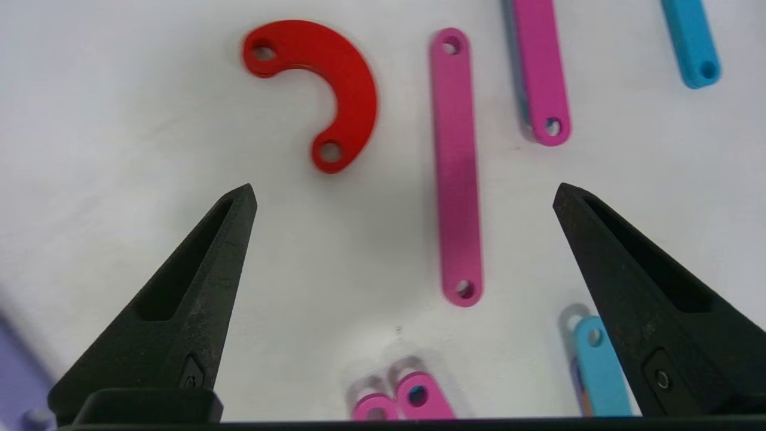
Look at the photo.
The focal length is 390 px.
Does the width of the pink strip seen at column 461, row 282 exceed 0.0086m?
Yes.

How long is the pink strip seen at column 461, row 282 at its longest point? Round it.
0.13m.

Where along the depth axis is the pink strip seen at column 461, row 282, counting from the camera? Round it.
0.18m.

